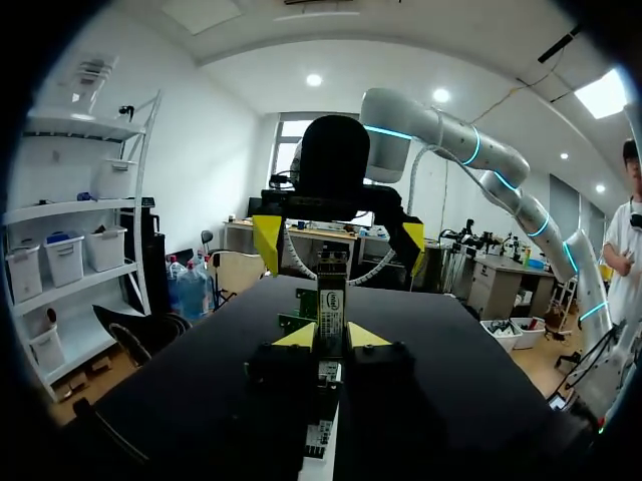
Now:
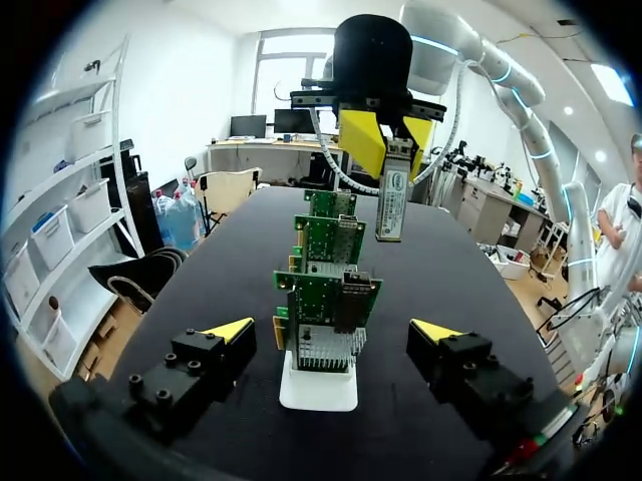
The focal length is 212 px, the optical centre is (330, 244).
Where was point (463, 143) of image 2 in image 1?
[470, 222]
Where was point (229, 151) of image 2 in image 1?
[244, 232]
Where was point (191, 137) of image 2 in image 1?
[209, 211]
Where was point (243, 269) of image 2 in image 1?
[238, 351]
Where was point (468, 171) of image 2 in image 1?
[477, 250]
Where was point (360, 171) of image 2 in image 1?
[371, 261]
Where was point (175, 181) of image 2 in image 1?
[190, 251]
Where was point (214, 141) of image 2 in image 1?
[231, 219]
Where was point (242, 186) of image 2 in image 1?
[253, 270]
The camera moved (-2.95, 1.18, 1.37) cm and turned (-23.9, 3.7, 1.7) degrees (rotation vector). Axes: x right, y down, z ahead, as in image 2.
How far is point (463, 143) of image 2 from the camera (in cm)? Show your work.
Match in image 1: (470, 222)
Lens distortion: too large to triangulate
Depth by eye ≈ 177.4 cm
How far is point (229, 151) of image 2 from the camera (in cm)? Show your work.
Match in image 1: (244, 232)
Lens distortion: too large to triangulate
Depth by eye ≈ 270.8 cm
